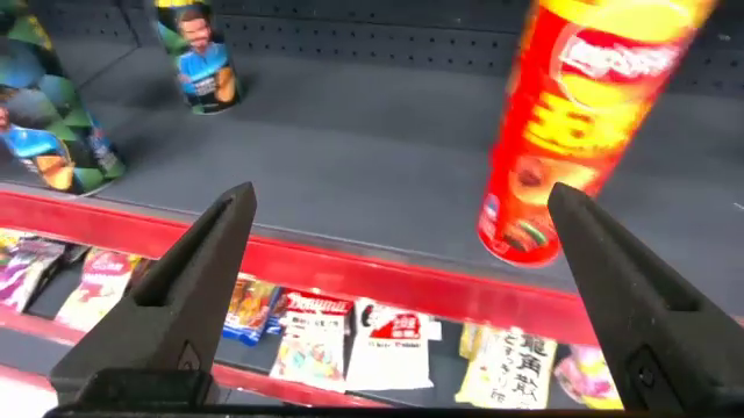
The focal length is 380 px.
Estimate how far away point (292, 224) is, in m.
0.312
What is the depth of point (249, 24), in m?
0.500
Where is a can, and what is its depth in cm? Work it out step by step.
Position in the image: (192, 40)
Opposite edges: (173, 61), (223, 42)
Size in pixels = √((223 - 173)² + (61 - 42)²) = 53 px
True size ≈ 5.2 cm
Distance = focal length × true size / size in pixels = 380 × 5.2 / 53 = 37.3 cm
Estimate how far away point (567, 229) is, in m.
0.115
